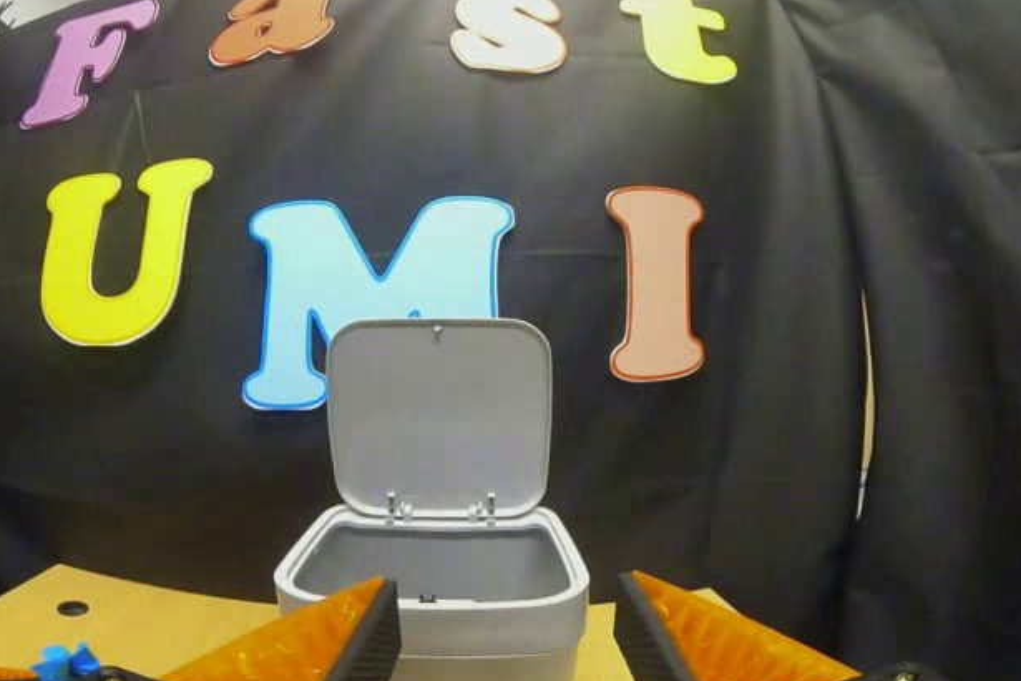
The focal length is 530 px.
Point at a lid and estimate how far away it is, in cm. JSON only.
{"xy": [435, 377], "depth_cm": 42.9}
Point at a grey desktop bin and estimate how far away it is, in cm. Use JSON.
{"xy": [442, 522], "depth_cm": 43.5}
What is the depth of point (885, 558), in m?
0.585
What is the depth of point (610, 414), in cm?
69.7
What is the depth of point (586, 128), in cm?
68.8
